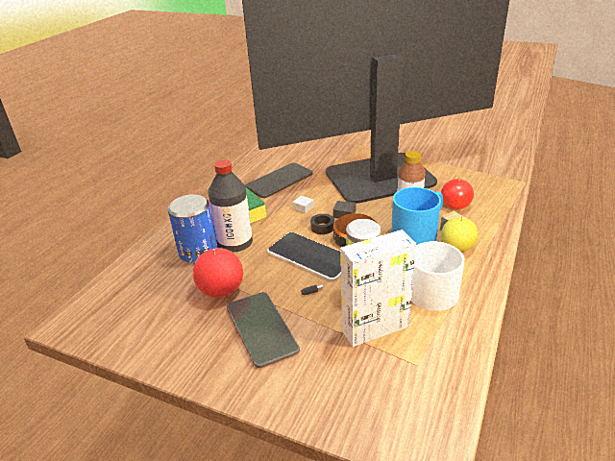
(1) Looking at this photo, what's the depth of the monitor at pixel (369, 74)? (Unit: m)
Solution: Approximately 1.046 m
(2) If I'm looking through this camera, how far away is pixel (381, 181)? (Unit: m)
Solution: Approximately 1.165 m
(3) Estimate depth: pixel (189, 397). (Unit: m)
Solution: Approximately 0.720 m
(4) Which one is less deep in the scene, the block at pixel (303, 205) or the can at pixel (192, 227)?
Solution: The can
(5) Give the depth of the phone at pixel (262, 329) relative to the camera. (Unit: m)
Solution: Approximately 0.806 m
